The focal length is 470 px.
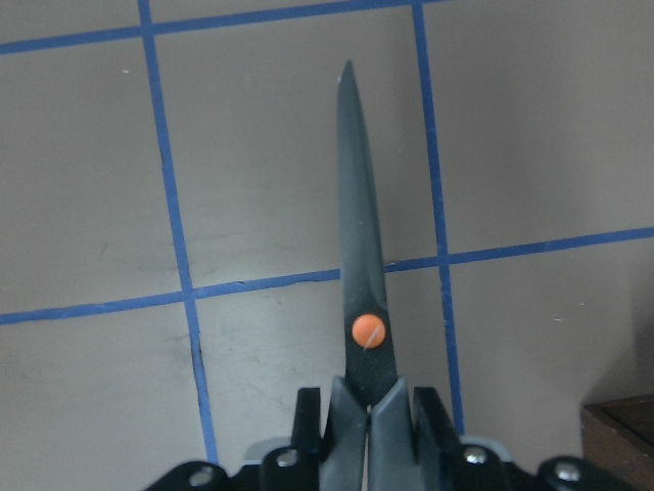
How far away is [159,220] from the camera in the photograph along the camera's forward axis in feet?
1.430

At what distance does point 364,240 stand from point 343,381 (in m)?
0.044

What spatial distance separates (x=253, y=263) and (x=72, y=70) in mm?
236

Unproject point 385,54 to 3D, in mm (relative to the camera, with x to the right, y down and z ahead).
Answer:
(49, -172, 429)

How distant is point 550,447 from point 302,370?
0.259 metres

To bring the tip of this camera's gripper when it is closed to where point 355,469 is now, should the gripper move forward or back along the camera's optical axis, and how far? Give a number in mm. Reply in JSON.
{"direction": "back", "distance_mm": 19}

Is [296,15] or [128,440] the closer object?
[296,15]

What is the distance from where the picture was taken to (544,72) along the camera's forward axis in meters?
0.436

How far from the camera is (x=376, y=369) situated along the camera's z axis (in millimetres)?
144

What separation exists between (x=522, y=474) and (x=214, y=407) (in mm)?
389

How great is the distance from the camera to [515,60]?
0.434 meters

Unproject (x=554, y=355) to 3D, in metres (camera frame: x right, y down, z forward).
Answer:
(0.218, 0.108, 0.461)

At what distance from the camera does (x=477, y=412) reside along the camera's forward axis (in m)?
0.464

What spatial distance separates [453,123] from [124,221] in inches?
12.46

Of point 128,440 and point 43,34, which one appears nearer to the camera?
point 43,34

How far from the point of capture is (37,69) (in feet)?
1.374

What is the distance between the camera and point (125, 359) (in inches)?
17.57

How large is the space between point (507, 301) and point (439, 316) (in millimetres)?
67

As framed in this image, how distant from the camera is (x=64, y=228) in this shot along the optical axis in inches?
17.04

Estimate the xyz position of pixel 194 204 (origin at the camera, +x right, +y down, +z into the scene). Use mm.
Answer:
(-126, -37, 435)

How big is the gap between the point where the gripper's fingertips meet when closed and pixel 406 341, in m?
0.303

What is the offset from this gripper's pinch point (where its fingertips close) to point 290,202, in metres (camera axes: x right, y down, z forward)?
(-0.050, -0.098, 0.278)

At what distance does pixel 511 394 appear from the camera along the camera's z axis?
18.25 inches

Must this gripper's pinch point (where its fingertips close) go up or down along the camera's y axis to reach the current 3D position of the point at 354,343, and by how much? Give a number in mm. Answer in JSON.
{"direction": "up", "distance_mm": 28}
